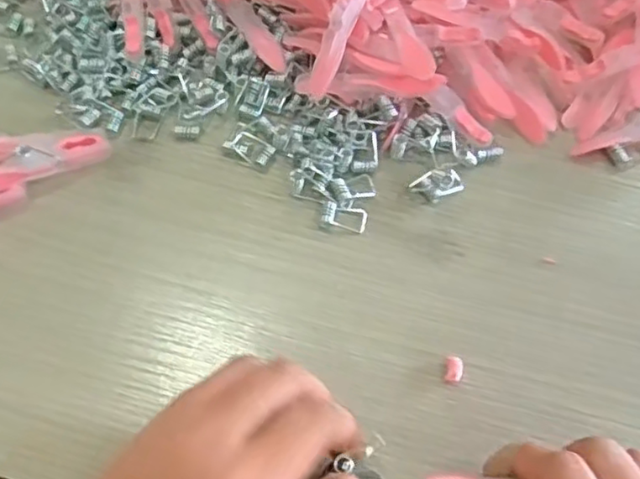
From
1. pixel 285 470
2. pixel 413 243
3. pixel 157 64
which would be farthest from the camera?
pixel 157 64

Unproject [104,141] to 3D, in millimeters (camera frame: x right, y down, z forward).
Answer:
(-118, -54, 347)

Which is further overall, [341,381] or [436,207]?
[436,207]

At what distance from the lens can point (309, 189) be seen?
33.9 cm

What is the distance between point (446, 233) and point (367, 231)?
4.1 centimetres

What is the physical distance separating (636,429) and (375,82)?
8.29 inches

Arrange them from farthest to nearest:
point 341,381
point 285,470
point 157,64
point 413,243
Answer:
point 157,64 → point 413,243 → point 341,381 → point 285,470

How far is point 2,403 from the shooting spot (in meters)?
0.285

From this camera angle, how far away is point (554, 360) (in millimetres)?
302

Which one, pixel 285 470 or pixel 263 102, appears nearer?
pixel 285 470

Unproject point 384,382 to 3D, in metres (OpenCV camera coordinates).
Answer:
(0.029, 0.065, 0.293)

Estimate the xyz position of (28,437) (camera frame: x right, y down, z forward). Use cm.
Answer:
(-12.8, 8.7, 27.9)

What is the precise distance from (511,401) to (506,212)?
0.328 ft

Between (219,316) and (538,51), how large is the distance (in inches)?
9.50

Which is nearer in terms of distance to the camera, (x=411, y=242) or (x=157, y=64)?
(x=411, y=242)

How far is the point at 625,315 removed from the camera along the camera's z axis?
1.046ft

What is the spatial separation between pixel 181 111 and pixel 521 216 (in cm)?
19.5

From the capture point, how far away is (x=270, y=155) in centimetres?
35.0

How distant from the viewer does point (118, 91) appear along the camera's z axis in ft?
1.193

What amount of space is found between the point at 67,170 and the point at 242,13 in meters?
0.139

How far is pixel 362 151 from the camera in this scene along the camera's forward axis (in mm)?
352

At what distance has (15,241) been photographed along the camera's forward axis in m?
0.321

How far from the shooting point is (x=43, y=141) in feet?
1.093
